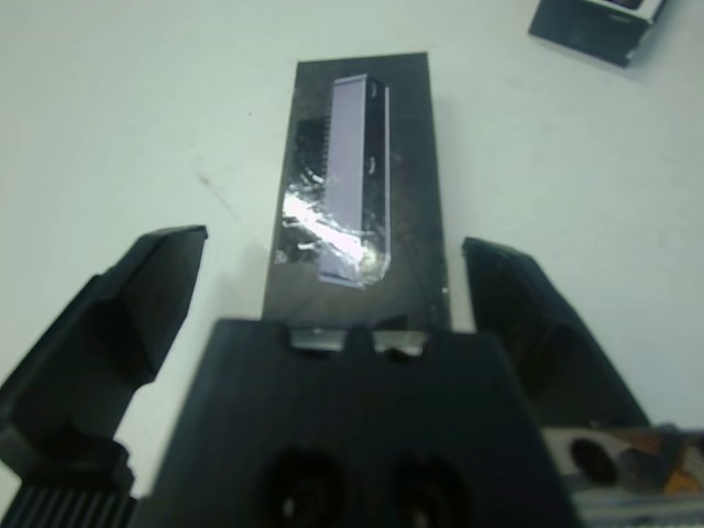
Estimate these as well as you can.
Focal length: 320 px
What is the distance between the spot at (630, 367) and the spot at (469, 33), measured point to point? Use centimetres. 17
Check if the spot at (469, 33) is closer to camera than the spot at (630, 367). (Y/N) N
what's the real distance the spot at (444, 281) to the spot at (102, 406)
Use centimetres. 9
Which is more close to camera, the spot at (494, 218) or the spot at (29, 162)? spot at (494, 218)
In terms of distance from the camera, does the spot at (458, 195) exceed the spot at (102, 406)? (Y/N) Y
